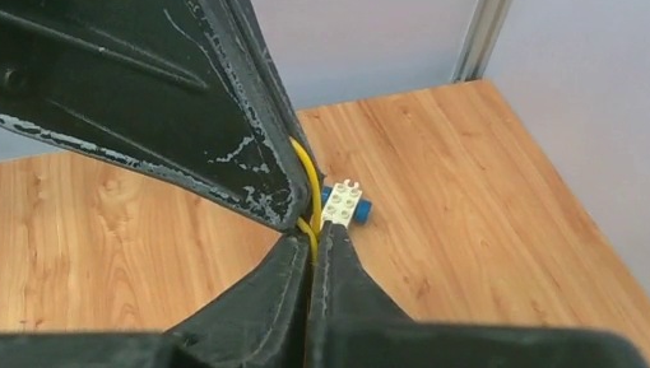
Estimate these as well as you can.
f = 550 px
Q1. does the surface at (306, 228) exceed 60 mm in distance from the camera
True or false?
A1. True

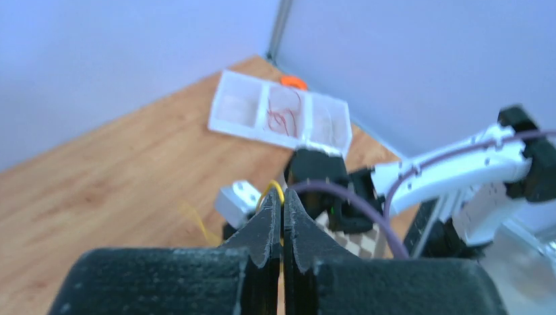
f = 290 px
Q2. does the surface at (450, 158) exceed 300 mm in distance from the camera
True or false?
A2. True

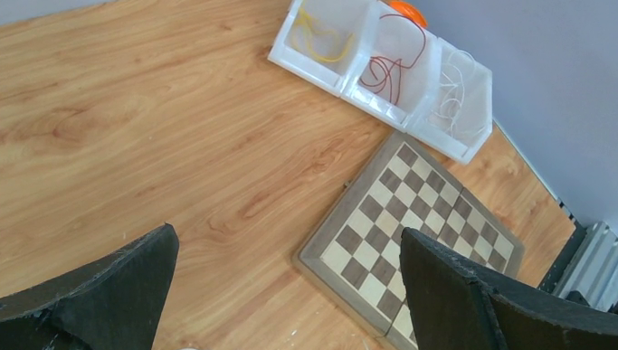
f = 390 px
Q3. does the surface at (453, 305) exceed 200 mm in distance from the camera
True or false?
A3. False

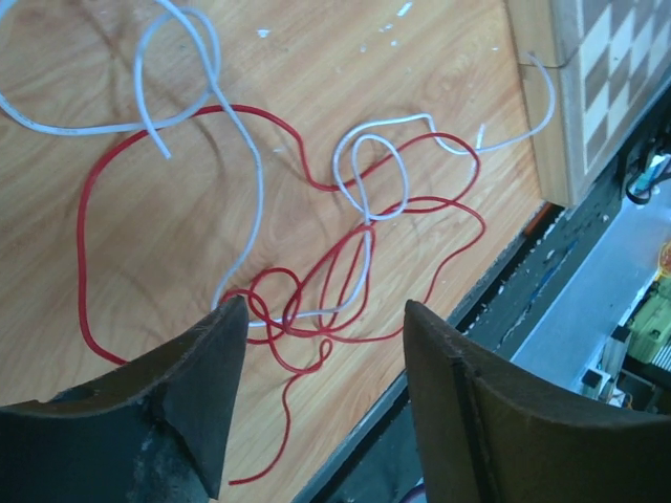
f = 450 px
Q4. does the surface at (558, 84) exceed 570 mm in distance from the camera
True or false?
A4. False

